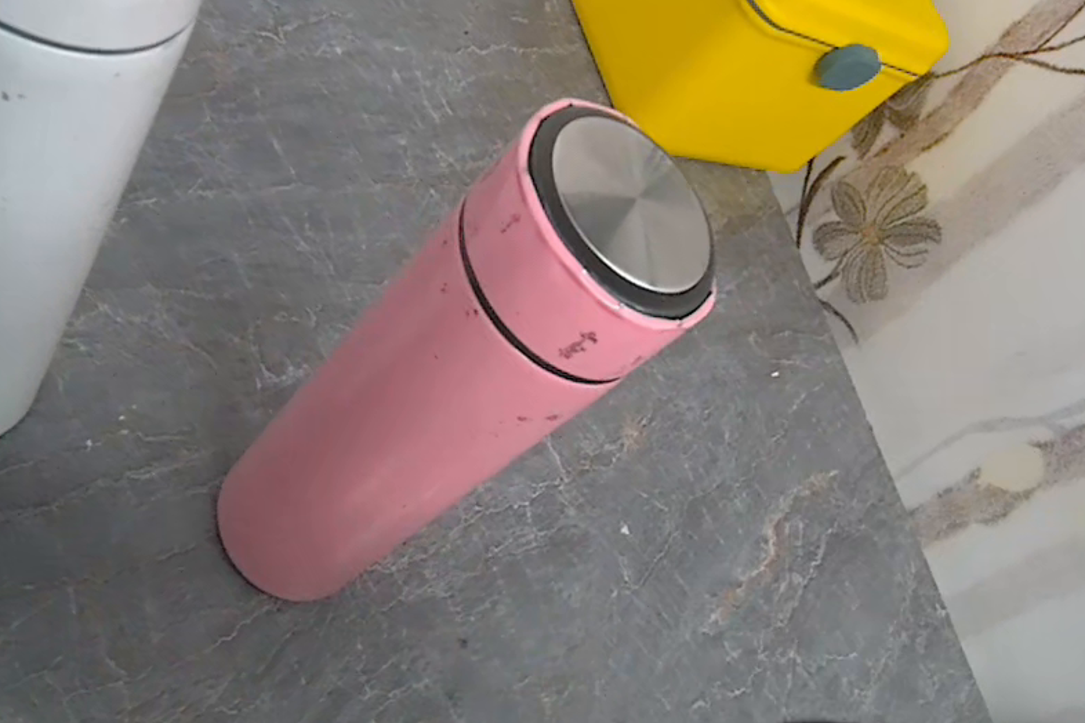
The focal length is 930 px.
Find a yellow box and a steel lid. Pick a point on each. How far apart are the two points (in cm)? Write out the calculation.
Yellow box: at (753, 6), depth ≈ 56.2 cm
Steel lid: at (624, 207), depth ≈ 22.5 cm
Difference in the image plane ≈ 20.9 cm
Depth difference = 56.2 - 22.5 = 33.7 cm
Straight-line distance = √(difference in the image plane² + depth difference²) = √(20.9² + 33.7²) = 39.7 cm
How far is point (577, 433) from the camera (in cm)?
50.3
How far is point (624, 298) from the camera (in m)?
0.214
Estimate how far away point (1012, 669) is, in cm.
68.6
